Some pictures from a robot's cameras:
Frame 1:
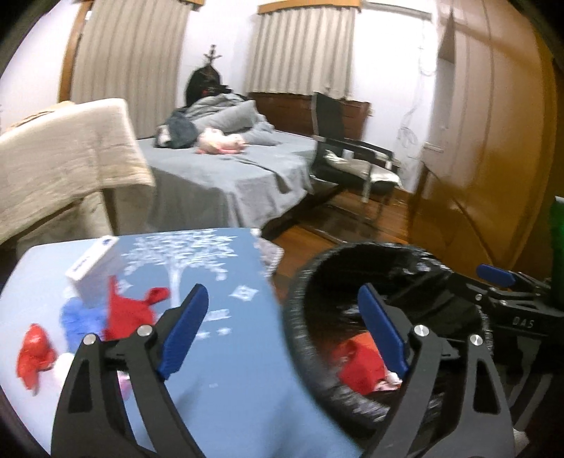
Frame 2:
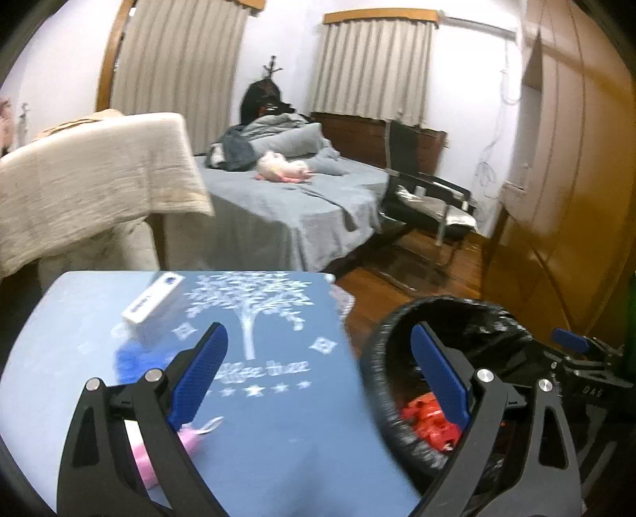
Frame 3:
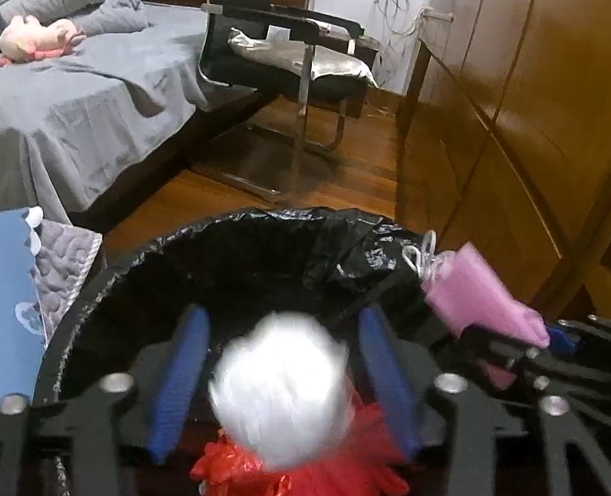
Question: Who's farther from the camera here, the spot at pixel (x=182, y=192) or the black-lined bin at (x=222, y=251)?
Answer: The spot at pixel (x=182, y=192)

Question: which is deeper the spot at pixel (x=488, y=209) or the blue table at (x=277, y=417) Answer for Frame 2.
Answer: The spot at pixel (x=488, y=209)

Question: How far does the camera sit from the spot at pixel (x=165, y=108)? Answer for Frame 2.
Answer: 1731 millimetres

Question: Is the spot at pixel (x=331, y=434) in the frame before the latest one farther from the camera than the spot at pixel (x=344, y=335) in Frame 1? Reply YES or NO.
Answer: NO

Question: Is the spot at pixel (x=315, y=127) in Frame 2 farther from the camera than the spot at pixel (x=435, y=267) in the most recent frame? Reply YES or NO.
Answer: YES

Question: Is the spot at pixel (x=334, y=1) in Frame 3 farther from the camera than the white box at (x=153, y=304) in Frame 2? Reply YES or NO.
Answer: YES

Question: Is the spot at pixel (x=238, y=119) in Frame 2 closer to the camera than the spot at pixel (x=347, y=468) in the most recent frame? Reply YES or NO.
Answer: NO

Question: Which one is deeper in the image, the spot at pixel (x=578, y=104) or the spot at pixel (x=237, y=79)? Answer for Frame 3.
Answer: The spot at pixel (x=237, y=79)

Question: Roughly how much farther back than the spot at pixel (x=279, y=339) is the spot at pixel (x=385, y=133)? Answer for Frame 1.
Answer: 1920 millimetres

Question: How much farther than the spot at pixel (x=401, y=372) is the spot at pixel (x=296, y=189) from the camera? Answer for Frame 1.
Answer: 1247 millimetres

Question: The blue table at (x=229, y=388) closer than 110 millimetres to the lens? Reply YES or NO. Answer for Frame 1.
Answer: NO

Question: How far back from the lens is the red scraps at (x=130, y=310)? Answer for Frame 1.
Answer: 171 millimetres

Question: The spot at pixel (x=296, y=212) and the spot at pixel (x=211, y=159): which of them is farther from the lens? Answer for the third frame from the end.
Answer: The spot at pixel (x=296, y=212)

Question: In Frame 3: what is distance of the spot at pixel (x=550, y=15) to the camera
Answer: 356 millimetres

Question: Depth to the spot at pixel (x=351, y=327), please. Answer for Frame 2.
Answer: 1052 millimetres

